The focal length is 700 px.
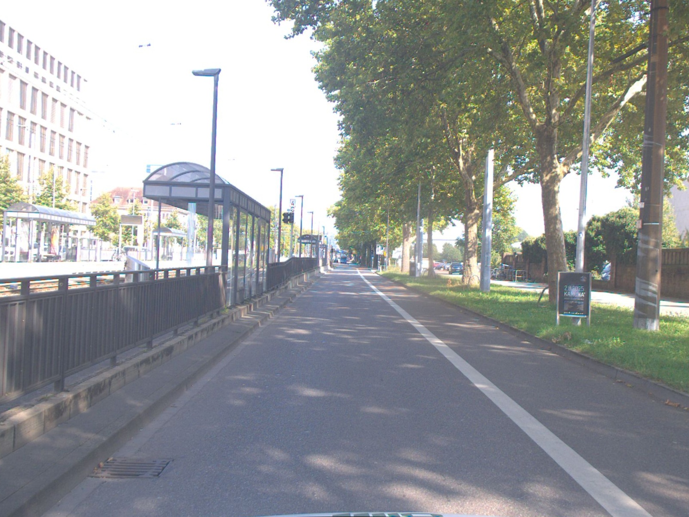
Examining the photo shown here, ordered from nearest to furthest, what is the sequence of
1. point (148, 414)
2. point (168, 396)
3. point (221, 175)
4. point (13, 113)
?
1. point (148, 414)
2. point (168, 396)
3. point (221, 175)
4. point (13, 113)

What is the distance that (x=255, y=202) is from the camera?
18849 mm

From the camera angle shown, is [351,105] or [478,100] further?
[478,100]

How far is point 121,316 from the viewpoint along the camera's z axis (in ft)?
24.6

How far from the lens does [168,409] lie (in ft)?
23.1

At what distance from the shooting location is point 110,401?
6.56 metres

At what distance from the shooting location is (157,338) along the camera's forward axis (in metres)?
9.59

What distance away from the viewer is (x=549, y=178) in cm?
2253

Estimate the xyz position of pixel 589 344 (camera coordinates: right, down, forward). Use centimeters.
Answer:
(399, 134, 1130)

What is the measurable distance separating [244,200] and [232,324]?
12.4 feet

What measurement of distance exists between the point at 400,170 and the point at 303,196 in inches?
255

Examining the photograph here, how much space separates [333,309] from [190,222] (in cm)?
699

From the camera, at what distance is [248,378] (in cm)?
876

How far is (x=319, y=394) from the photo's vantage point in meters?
7.80

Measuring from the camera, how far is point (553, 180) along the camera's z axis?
2246 centimetres

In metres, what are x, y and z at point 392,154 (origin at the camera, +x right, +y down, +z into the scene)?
(2.86, -5.98, 41.69)

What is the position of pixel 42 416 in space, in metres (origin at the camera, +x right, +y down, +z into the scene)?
(-2.28, 1.14, 5.28)

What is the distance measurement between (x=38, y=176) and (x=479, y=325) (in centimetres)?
6285

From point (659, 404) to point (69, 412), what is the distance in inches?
231

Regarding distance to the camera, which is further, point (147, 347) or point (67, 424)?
point (147, 347)

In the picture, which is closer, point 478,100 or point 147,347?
point 147,347

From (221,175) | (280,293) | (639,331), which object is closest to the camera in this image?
(639,331)

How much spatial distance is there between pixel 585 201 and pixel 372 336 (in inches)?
211
